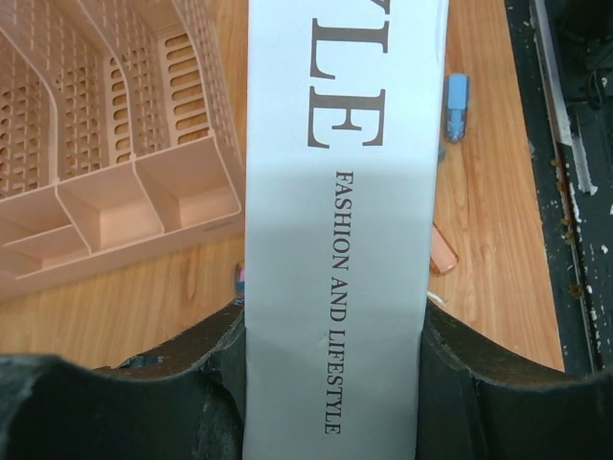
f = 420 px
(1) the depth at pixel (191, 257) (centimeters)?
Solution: It's about 45.7 centimeters away.
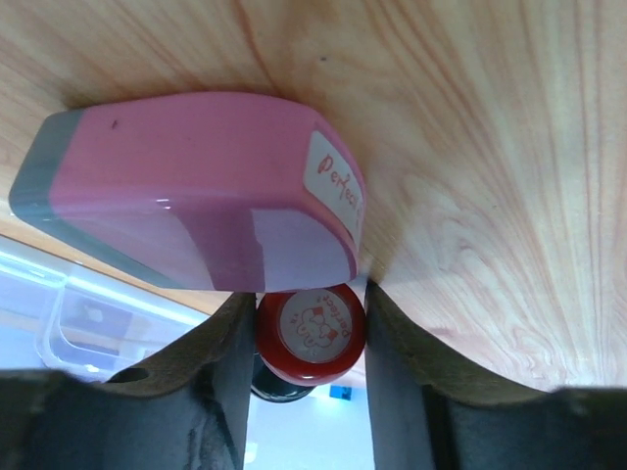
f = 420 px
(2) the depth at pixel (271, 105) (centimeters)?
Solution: It's about 6.2 centimeters away.
